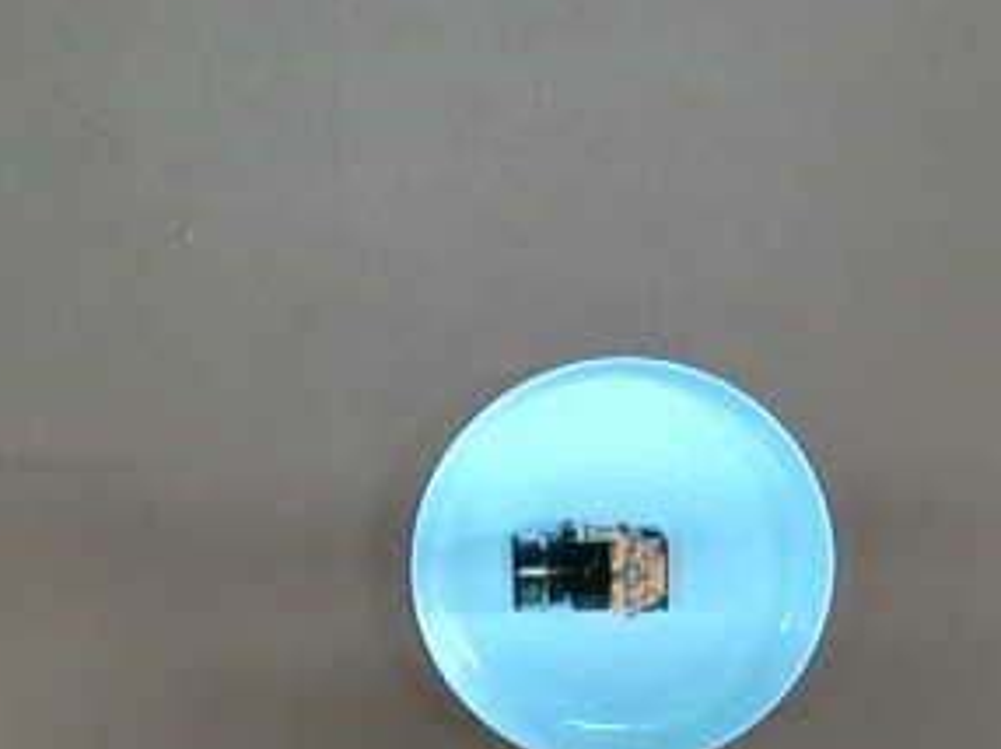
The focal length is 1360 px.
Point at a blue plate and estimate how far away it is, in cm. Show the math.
Position in the image: (635, 442)
Edge pixels: (411, 563), (831, 563)
Size in pixels = 831 - 411 = 420 px
Real size ≈ 18.3 cm
Depth = focal length * real size / size in pixels = 1360 * 18.3 / 420 = 59.3 cm
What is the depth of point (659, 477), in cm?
60.2
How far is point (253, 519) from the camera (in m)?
0.608
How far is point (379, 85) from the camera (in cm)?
58.3
